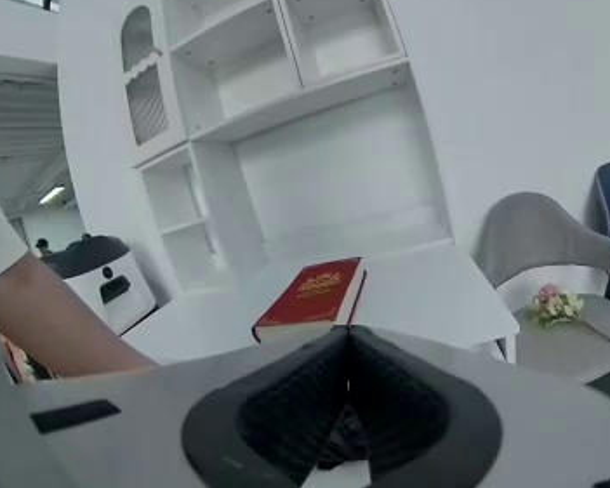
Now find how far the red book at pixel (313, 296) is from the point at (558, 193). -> 37.4 inches
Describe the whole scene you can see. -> A thick hardcover book lies on a white desk with built-in shelves and a small cabinet above it. To the right is a chair with a small bunch of flowers on its seat, and to the left are a person's arm and a black and white machine or container. The dark jaws of the gripper are in the foreground.
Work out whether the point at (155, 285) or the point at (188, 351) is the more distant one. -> The point at (155, 285)
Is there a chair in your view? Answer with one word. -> Yes
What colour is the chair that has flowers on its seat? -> The chair is grey.
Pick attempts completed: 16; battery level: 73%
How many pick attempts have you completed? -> 16 pick attempts
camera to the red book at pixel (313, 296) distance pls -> 22.1 inches
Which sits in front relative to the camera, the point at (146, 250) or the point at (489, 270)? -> The point at (489, 270)
